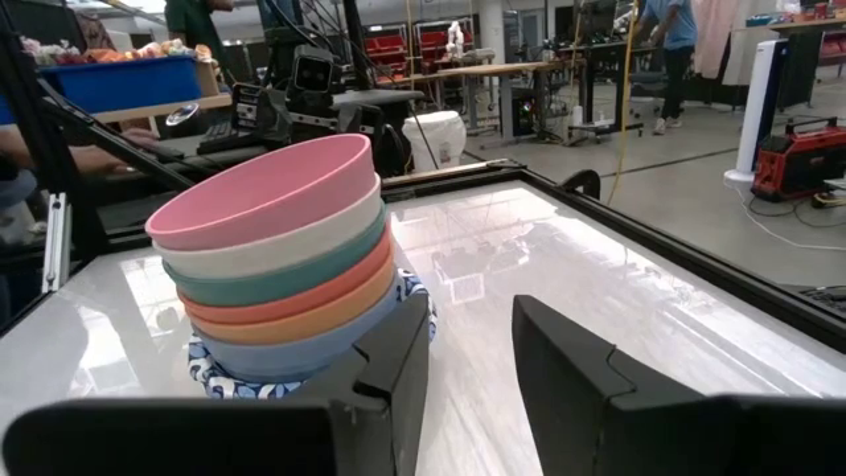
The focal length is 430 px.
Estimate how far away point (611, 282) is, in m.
0.470
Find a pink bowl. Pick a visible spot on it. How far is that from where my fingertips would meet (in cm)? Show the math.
Where the fingertips would meet: pixel (469, 314), depth ≈ 10.9 cm
Pink bowl: pixel (259, 191), depth ≈ 34.8 cm
Forward = object depth − fingertip depth = 34.8 − 10.9 = 23.9 cm
Right of the fingertips ≈ -14.9 cm
Down from the fingertips ≈ -6.0 cm
Straight-line distance = √(forward² + right² + down²) = √(23.9² + (-14.9)² + (-6.0)²) = 28.8 cm
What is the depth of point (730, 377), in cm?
32.4
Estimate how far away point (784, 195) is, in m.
2.721
